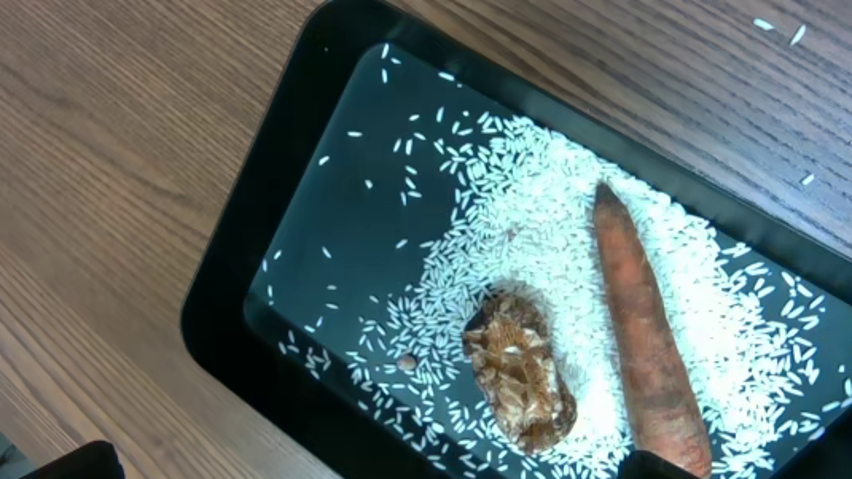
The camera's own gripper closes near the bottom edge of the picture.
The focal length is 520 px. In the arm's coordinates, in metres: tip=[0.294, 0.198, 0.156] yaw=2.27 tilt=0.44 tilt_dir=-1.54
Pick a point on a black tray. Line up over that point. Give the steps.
Black tray: at (273, 207)
Going straight down, the gripper lands at: (484, 308)
Error right in the picture ≈ -0.107 m
Error up in the picture ≈ 0.042 m
Picture right, in the arm's axes = (cos(yaw), sin(yaw)) = (cos(2.27), sin(2.27)) = (-0.644, 0.765)
Picture up, in the arm's axes = (-sin(yaw), cos(yaw)) = (-0.765, -0.644)
Move = error right * picture right + error up * picture up = -0.107 * (-0.644, 0.765) + 0.042 * (-0.765, -0.644) = (0.037, -0.109) m
Target = tip + move = (0.294, 0.198) + (0.037, -0.109) = (0.331, 0.089) m
Length of the move = sqrt(0.037^2 + (-0.109)^2) = 0.115 m
Lined up already (within 0.02 m)? 0.115 >= 0.02, so no
